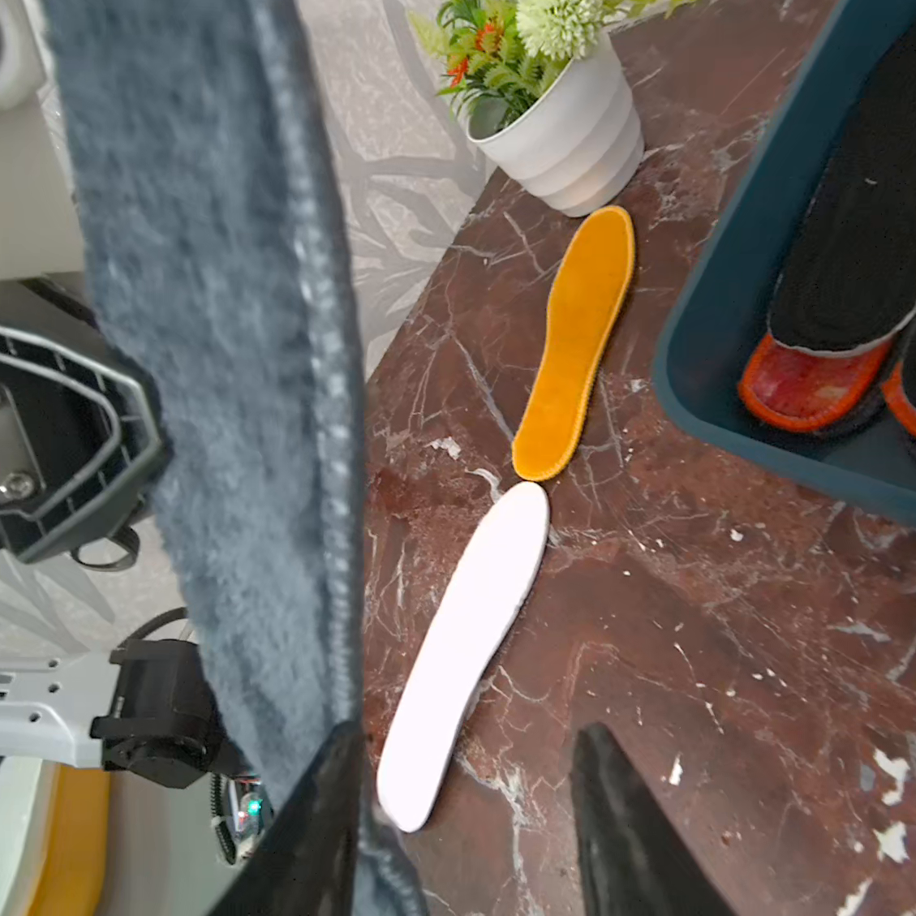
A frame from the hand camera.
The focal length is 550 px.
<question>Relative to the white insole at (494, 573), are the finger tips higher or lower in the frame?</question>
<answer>lower</answer>
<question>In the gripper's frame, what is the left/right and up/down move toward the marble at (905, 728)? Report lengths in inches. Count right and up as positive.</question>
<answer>6.8, -4.1</answer>
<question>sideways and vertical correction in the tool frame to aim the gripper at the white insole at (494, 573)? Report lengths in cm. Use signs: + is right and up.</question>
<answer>2.0, -17.1</answer>
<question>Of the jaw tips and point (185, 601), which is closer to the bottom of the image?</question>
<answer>the jaw tips</answer>
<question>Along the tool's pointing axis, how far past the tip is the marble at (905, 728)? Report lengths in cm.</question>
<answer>8.2</answer>
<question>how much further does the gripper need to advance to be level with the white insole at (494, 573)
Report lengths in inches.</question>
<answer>9.7</answer>
